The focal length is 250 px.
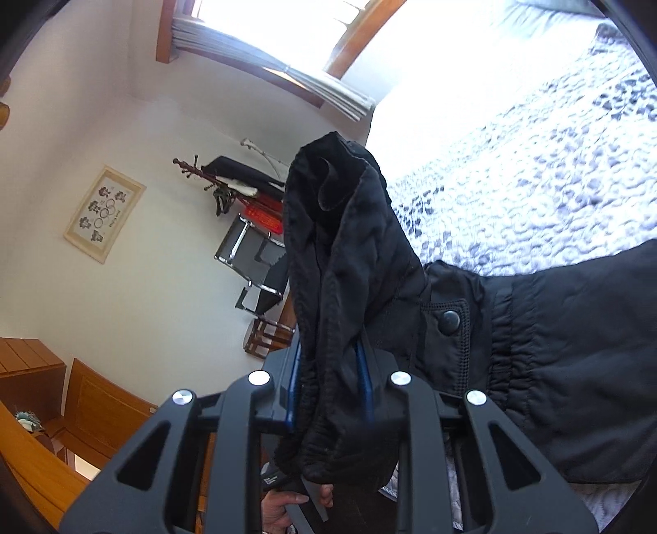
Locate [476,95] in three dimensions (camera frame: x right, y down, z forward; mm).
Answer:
(440, -524, 529)

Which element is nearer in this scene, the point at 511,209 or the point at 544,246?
the point at 544,246

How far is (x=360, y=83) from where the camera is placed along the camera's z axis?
1.632 m

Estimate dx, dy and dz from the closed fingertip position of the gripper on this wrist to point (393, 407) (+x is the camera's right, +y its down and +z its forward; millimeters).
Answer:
(19, 8, -58)

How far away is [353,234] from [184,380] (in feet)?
8.332

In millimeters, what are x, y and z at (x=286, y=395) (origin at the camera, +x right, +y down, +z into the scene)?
(-15, 42, 75)

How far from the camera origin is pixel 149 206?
6.386ft

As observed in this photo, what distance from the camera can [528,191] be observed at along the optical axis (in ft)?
0.978

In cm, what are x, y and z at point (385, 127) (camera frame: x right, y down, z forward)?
(27.3, -70.7, 109.2)

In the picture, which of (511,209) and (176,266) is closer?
(511,209)

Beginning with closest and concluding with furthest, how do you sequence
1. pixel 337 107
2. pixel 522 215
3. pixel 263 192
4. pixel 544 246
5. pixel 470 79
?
pixel 544 246 < pixel 522 215 < pixel 470 79 < pixel 337 107 < pixel 263 192

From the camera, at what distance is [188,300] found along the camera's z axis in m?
2.057

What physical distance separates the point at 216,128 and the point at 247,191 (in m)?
1.035

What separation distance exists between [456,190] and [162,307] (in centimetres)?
241.5

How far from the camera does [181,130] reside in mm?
2041

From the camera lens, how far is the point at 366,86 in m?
1.638

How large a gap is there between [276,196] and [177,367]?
187.3 centimetres

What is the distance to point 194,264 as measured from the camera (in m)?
2.101

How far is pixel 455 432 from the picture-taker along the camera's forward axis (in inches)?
2.49

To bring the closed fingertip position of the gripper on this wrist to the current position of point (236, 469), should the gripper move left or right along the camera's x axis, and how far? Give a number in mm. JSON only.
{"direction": "left", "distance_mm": 24}

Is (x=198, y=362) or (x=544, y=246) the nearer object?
(x=544, y=246)

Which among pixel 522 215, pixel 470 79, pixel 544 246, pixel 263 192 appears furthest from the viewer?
pixel 263 192

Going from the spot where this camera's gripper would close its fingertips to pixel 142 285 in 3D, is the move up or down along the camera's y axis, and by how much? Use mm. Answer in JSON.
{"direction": "down", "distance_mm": 120}

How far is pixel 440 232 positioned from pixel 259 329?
1.969 m

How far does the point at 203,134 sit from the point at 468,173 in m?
2.664

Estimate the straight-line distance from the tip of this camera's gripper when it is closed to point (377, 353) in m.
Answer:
0.035

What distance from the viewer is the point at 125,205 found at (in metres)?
1.840
